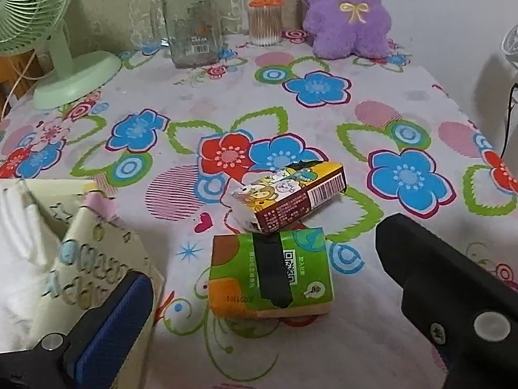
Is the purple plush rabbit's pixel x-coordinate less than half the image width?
No

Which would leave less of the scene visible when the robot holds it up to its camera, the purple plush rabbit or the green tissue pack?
The purple plush rabbit

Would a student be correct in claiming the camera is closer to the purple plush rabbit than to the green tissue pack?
No

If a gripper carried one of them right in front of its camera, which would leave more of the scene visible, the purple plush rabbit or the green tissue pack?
The green tissue pack

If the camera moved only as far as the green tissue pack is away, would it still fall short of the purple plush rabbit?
Yes

